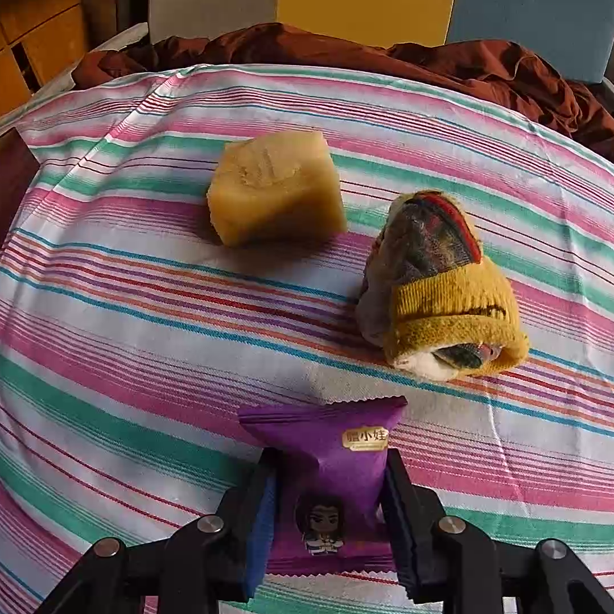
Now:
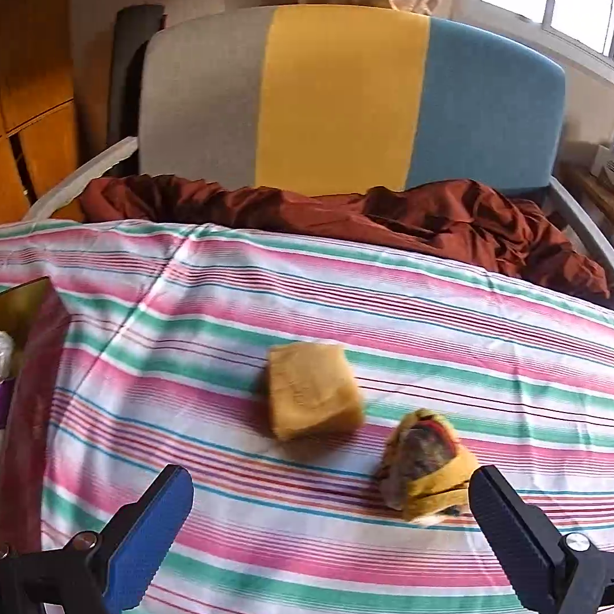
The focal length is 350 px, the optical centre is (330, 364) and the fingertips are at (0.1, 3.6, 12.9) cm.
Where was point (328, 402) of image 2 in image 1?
[285, 182]
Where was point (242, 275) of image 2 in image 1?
[224, 95]
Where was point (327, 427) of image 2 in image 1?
[290, 225]
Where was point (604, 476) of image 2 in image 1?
out of view
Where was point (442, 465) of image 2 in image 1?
[452, 266]
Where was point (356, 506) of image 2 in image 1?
[318, 339]
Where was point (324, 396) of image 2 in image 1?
[281, 175]
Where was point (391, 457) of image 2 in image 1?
[374, 261]
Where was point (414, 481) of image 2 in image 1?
[404, 287]
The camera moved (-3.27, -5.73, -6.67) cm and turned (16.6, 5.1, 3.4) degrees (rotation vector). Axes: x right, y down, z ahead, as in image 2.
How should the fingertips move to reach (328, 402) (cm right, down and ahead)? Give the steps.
Same point in image 1: (285, 182)
Lens distortion: too large to triangulate
Estimated depth ≈ 21.1 cm
Right of the camera = (x - centre x) × depth / focal length = (328 - 330) × 21.1 / 350 = -0.1 cm
Down from the camera = (y - centre y) × depth / focal length = (402 - 364) × 21.1 / 350 = 2.3 cm
From the fingertips = (right, down, depth) - fingertips = (-0.1, 2.3, 21.1) - (0.1, 3.6, 12.9) = (-0.2, -1.3, 8.2) cm
Between the fingers? no
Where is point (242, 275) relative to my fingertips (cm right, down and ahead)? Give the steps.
Same point in image 1: (224, 95)
Lens distortion: too large to triangulate
Estimated depth ≈ 32.0 cm
Right of the camera ≈ -8.4 cm
Down from the camera ≈ -8.5 cm
From the fingertips = (right, down, depth) - fingertips = (-8.4, -8.5, 32.0) - (0.1, 3.6, 12.9) = (-8.5, -12.1, 19.1) cm
Between the fingers? no
